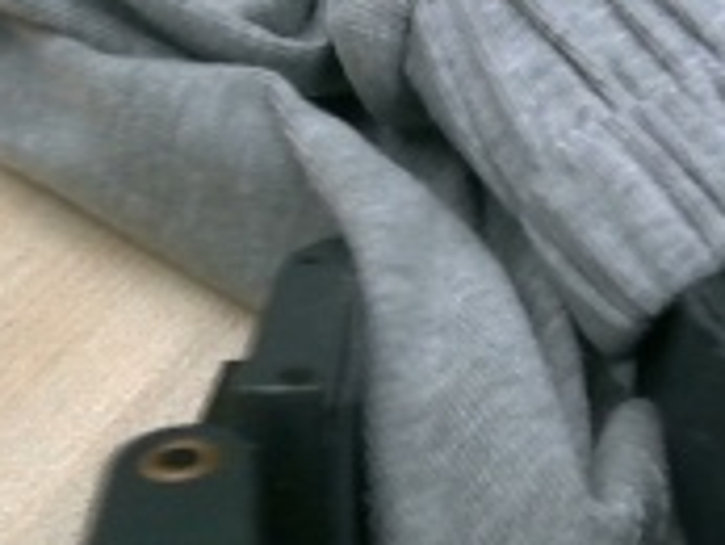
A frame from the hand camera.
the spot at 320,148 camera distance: 97 mm
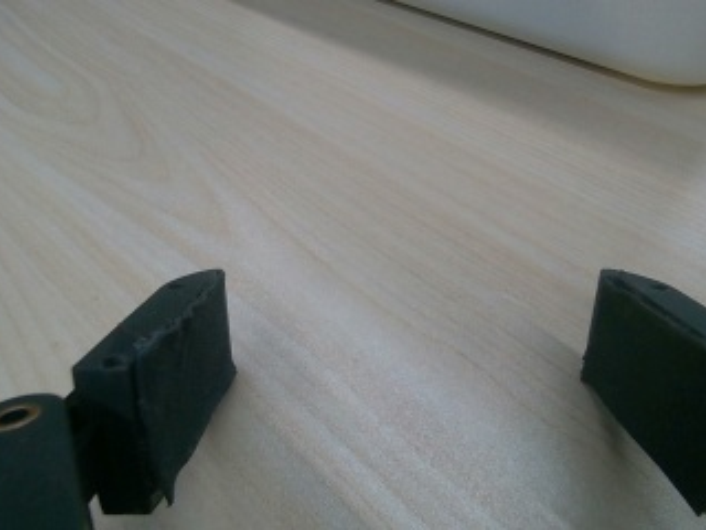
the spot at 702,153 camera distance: 147 mm
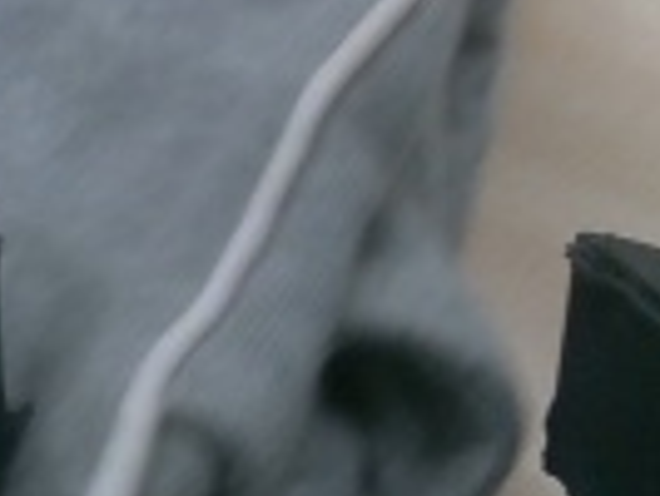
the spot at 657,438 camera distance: 87 mm
